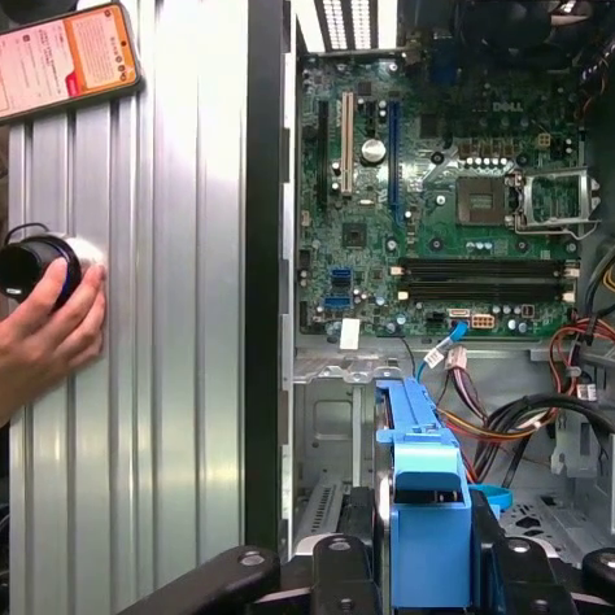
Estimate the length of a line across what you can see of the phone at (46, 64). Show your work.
Actual size ≈ 7.8 cm
Opposite edges: (36, 25), (57, 106)
Size in the image = √((57 − 36)² + (106 − 25)²) = 84 px
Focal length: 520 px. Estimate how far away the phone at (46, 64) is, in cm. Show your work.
Depth = focal length × actual size ÷ size in the image = 520 × 7.8 ÷ 84 = 48.3 cm
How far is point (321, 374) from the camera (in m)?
0.309
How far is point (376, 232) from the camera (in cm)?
45.0
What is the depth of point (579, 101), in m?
0.446
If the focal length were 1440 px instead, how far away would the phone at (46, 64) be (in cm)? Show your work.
Depth = focal length × actual size ÷ size in the image = 1440 × 7.8 ÷ 84 = 133.7 cm
